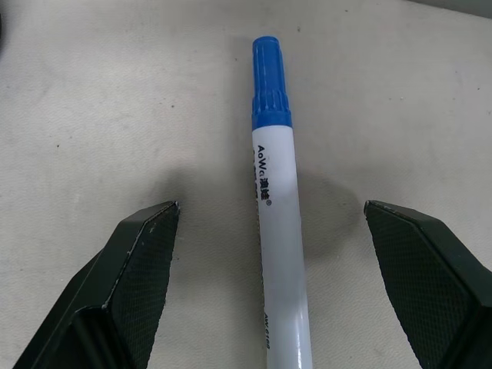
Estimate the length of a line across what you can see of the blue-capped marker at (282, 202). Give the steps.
Real size ≈ 1.3 cm
Opposite edges: (258, 204), (298, 201)
Size in pixels = √((298 - 258)² + (204 - 201)²) = 40 px
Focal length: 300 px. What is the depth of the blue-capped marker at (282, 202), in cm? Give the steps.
Distance = focal length · real size / size in pixels = 300 · 1.3 / 40 = 9.8 cm
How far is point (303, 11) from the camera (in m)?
0.118
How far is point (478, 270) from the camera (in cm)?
6.2
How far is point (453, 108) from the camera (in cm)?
11.7
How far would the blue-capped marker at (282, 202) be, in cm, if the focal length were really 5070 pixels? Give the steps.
Distance = focal length · real size / size in pixels = 5070 · 1.3 / 40 = 164.8 cm
